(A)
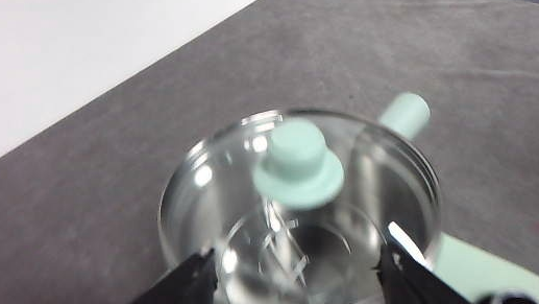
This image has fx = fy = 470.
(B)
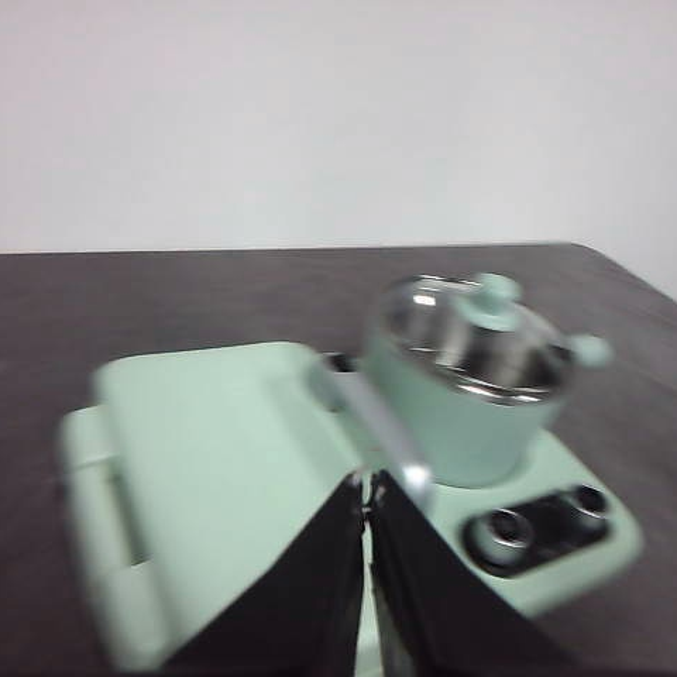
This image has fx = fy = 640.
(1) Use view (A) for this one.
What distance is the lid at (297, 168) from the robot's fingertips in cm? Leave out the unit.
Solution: 12.0
